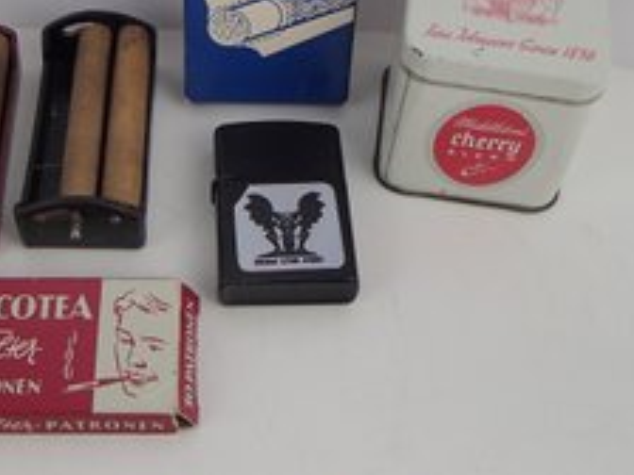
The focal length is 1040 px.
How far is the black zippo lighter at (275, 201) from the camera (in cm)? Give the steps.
Edge pixels: (285, 120), (285, 304)
Actual span ≈ 5.5 cm
Span in the image = 304 - 120 = 184 px
Depth = focal length × actual span / span in the image = 1040 × 5.5 / 184 = 31.1 cm
